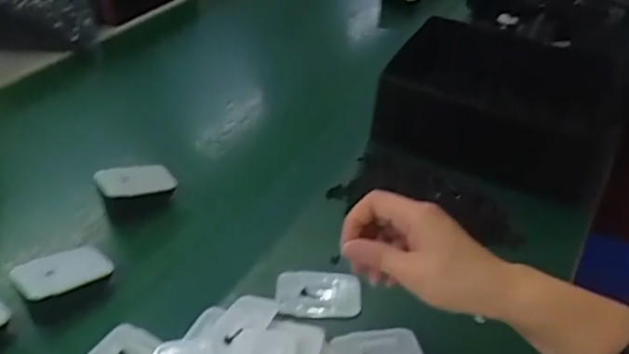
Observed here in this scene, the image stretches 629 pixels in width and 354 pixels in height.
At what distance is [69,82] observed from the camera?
794mm

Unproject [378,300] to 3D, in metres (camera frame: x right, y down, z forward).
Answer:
(0.052, 0.101, 0.463)

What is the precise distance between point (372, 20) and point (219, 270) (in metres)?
0.506

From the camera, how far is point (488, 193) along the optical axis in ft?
1.905

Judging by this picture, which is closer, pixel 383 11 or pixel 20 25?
pixel 20 25

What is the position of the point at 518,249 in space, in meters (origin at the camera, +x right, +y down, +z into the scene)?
(0.199, 0.070, 0.552)

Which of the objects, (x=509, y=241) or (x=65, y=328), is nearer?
(x=65, y=328)

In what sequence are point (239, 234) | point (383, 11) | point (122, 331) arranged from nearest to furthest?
point (122, 331) < point (239, 234) < point (383, 11)

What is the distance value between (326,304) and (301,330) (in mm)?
40

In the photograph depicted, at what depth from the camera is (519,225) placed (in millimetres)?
561

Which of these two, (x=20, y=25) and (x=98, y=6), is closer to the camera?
(x=20, y=25)

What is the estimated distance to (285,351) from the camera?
40.7 centimetres

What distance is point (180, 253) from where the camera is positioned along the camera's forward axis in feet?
1.843

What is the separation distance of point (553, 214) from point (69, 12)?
0.630 metres

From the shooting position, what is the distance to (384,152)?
623mm

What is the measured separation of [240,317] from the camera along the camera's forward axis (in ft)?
1.436

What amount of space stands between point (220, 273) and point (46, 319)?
17.4cm

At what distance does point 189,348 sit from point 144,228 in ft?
0.554

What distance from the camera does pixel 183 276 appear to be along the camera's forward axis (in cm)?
56.9

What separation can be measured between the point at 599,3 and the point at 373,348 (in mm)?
619

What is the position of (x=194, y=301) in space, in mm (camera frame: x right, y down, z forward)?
(-123, 127, 578)

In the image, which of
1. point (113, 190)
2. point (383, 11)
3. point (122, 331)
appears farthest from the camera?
point (383, 11)

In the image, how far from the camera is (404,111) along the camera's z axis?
22.89 inches
